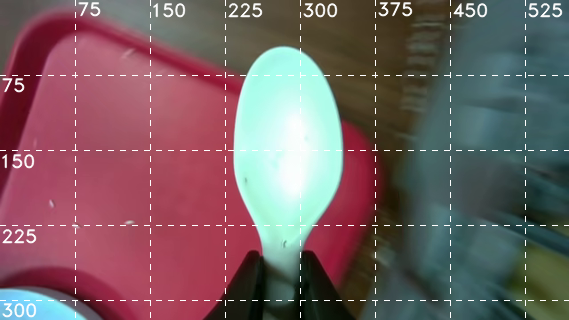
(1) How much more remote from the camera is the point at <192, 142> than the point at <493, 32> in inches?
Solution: About 2.8 inches further away.
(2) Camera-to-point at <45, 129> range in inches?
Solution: The point at <45, 129> sits about 9.5 inches away.
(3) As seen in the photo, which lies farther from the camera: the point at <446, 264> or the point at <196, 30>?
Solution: It would be the point at <196, 30>.
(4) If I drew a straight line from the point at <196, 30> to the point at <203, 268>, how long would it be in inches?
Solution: approx 7.8 inches
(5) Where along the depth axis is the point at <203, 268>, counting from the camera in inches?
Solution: Roughly 9.8 inches.
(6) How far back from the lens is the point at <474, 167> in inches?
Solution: Estimated at 5.9 inches.
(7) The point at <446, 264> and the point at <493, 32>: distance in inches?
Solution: Close to 5.4 inches.
